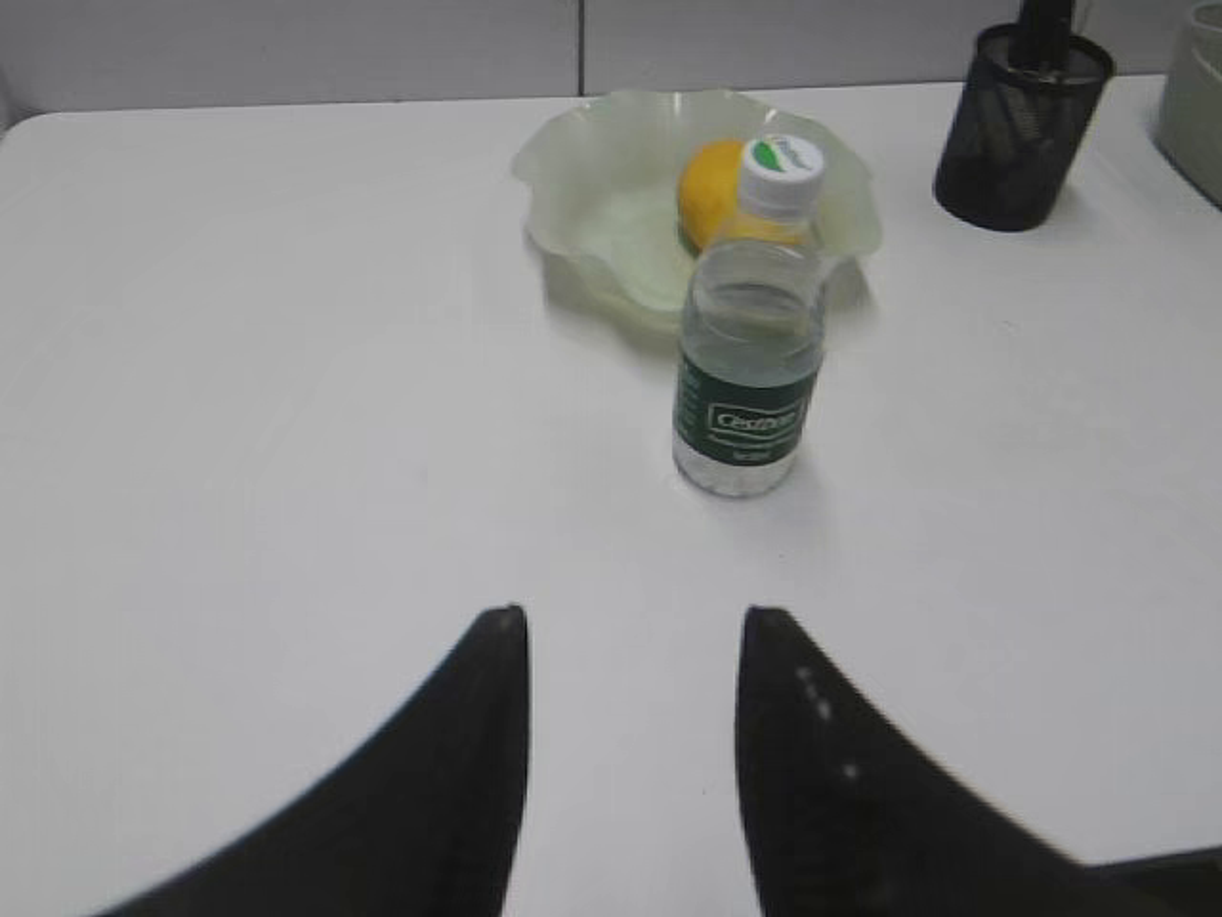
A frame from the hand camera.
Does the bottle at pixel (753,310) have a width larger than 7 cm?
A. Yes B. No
B
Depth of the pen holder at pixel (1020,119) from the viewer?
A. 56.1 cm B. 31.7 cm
A
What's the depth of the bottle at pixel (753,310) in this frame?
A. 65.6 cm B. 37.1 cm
B
